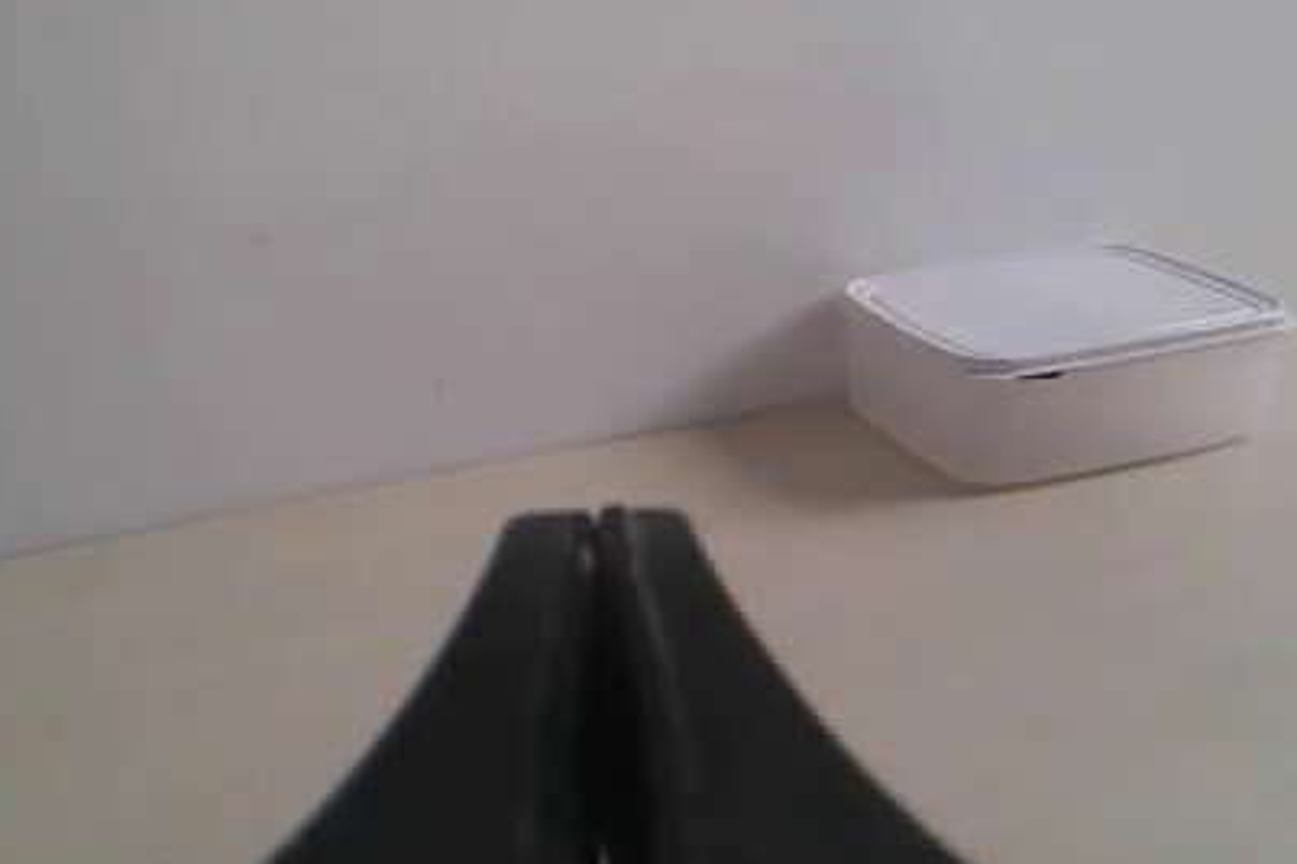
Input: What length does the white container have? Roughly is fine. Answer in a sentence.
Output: The estimated length of the white container is 0.19 m.
